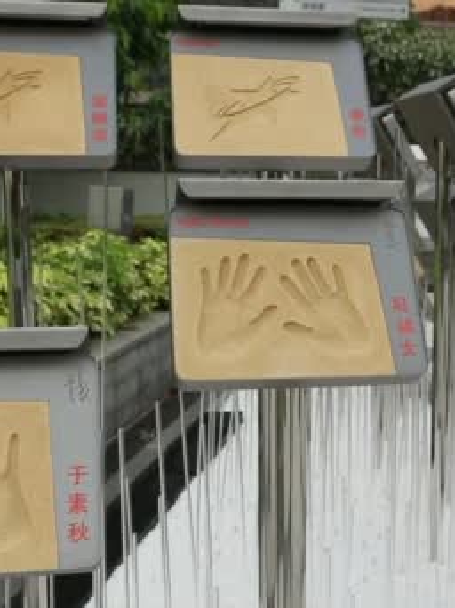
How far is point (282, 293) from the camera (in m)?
0.91
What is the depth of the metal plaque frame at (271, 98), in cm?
122.2
